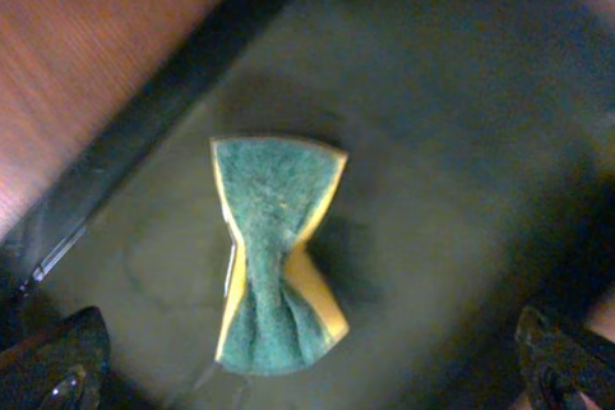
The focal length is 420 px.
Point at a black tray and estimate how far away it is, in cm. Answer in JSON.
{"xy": [480, 102], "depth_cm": 19.4}
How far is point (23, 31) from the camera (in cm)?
18.7
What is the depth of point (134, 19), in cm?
18.9
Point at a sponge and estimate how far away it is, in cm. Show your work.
Location: (276, 257)
Edges: (279, 137), (279, 374)
Apparent size = 374 - 137 = 237 px
Physical size ~ 9.2 cm
Distance from the camera = focal length * physical size / apparent size = 420 * 9.2 / 237 = 16.3 cm
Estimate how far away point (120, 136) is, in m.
0.167
